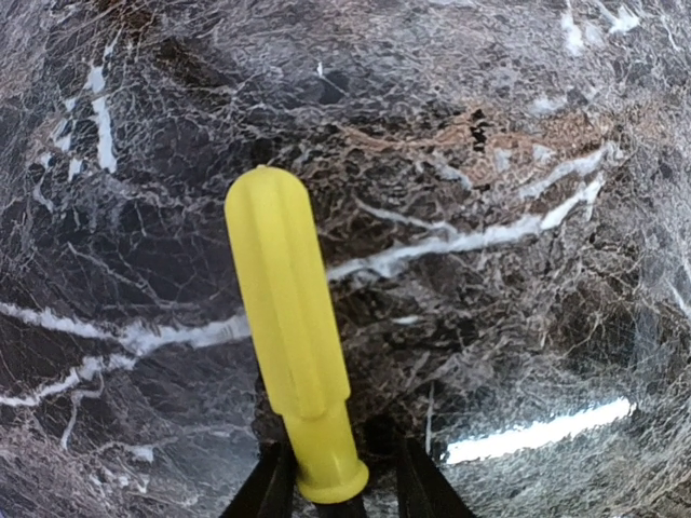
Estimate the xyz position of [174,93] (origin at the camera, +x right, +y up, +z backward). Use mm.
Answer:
(-46, 47, -91)

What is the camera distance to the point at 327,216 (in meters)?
0.092

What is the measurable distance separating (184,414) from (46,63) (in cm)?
13.2

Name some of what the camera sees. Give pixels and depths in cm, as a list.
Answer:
- yellow screwdriver handle (286, 345): 7.5 cm

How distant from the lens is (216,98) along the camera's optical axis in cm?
9.1

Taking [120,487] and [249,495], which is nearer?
[249,495]

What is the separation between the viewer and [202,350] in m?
0.095

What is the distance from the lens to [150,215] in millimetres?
94

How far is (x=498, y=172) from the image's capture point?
0.292ft

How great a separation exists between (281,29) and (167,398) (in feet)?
0.364

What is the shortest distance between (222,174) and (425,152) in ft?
0.173

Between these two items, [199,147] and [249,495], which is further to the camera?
[199,147]

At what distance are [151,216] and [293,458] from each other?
76 millimetres

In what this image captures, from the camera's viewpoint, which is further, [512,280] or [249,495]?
[512,280]

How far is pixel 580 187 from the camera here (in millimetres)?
88

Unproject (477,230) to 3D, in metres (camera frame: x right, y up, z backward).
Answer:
(0.036, 0.008, -0.090)

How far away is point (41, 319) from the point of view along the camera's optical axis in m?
0.098

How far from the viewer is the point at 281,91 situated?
0.090 meters
